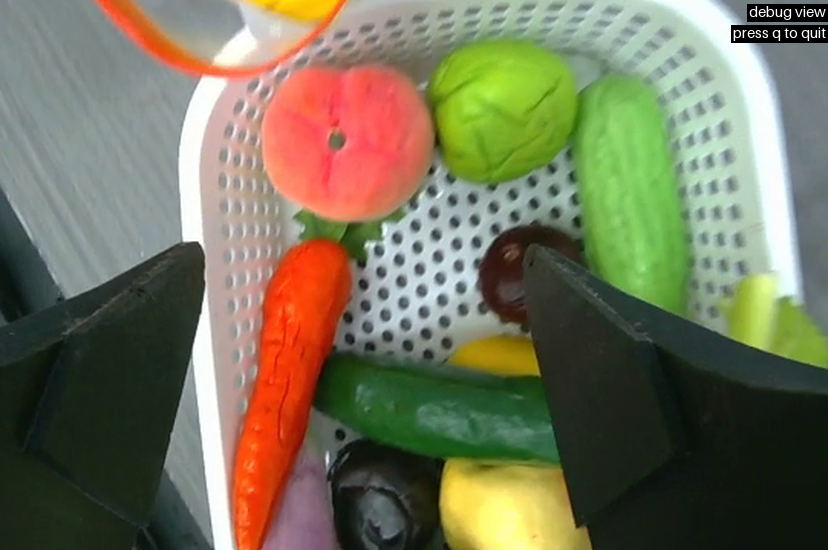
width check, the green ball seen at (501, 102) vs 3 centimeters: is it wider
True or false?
True
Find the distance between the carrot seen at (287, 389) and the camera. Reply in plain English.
Roughly 26.8 centimeters.
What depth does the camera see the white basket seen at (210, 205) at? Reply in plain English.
It's about 26.0 centimeters away.
